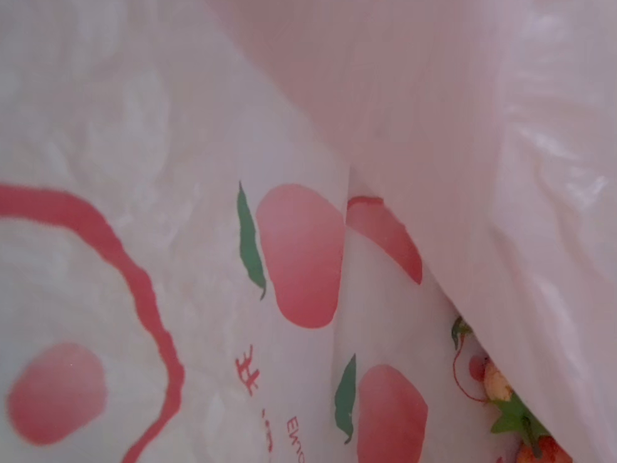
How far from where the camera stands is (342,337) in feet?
0.699

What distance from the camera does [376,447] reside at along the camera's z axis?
0.672 ft

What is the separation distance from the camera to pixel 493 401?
238mm

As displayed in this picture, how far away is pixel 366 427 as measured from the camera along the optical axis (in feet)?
0.675

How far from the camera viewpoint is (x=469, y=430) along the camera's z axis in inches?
9.01
